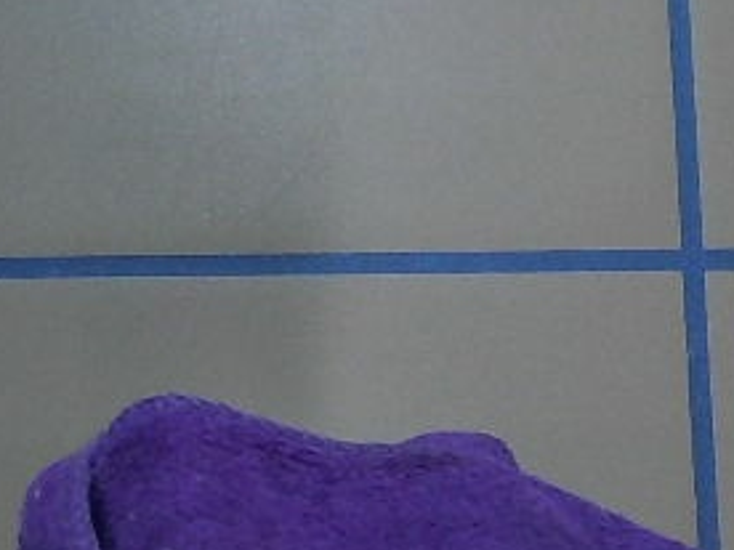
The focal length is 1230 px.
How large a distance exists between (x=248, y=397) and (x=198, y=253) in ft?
0.23

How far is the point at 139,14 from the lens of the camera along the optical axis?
0.59m

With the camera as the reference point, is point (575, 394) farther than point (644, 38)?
No

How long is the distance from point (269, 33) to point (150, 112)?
6.8 centimetres

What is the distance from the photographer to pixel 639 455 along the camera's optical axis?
56.8 cm

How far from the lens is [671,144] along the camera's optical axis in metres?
0.60

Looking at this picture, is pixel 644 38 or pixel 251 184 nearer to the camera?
pixel 251 184

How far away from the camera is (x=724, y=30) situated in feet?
2.02

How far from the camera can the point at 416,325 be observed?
56.9 centimetres

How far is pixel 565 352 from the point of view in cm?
57.4

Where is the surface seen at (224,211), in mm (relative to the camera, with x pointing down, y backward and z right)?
(-30, -571, -66)

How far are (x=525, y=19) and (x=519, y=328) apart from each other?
0.15 meters

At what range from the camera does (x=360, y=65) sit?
1.948ft

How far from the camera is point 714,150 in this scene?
0.60 m

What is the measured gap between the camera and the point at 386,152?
586 mm

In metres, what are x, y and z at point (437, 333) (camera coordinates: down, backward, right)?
(0.027, -0.569, 0.032)

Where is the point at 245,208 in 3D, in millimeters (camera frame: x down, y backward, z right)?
(-31, -572, -56)

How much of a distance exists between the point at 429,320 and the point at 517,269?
0.05 meters

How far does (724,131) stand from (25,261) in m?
0.33

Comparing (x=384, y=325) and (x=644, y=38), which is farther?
(x=644, y=38)

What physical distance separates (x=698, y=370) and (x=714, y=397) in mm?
14
